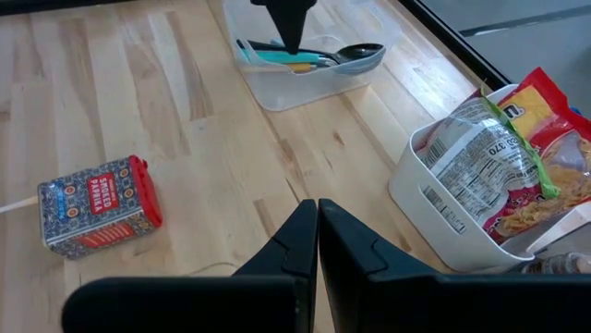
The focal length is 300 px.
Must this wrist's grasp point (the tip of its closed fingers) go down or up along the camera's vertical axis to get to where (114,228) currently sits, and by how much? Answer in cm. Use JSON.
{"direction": "down", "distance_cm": 3.5}

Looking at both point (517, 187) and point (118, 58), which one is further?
point (118, 58)

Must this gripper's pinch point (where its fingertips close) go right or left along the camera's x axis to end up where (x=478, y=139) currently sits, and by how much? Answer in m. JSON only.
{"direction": "right", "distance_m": 0.142}

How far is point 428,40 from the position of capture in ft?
1.69

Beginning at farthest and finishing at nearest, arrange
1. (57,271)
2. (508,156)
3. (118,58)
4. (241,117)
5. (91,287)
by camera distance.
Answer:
1. (118,58)
2. (241,117)
3. (57,271)
4. (508,156)
5. (91,287)

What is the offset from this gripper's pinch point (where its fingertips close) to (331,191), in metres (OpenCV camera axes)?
(0.031, 0.011, 0.226)

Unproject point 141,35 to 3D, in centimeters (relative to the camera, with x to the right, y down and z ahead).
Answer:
(-22.6, -19.2, 44.5)

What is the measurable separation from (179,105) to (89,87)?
0.12 metres

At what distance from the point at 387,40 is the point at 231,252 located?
42.2cm

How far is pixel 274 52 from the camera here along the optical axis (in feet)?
1.36

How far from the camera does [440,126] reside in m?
0.29

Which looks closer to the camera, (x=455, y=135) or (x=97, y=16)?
(x=455, y=135)

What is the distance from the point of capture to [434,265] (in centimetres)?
30.1

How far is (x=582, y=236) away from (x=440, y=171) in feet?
0.52

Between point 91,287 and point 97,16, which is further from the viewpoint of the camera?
point 97,16

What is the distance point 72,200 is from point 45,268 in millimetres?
70

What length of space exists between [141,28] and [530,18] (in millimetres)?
2972

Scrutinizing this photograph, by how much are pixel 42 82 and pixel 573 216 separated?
666mm

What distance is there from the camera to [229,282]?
3.5 centimetres

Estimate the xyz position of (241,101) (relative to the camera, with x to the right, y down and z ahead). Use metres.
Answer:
(-0.068, -0.083, 0.394)

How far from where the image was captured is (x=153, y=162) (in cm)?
33.1

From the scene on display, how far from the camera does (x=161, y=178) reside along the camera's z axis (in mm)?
322

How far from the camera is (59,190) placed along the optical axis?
0.26 metres

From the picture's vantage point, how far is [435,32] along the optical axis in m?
0.53

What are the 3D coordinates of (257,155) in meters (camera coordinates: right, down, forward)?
(-0.042, -0.010, 0.350)

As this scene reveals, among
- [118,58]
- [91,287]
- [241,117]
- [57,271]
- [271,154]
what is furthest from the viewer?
[118,58]

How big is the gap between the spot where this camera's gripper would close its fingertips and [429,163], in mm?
201
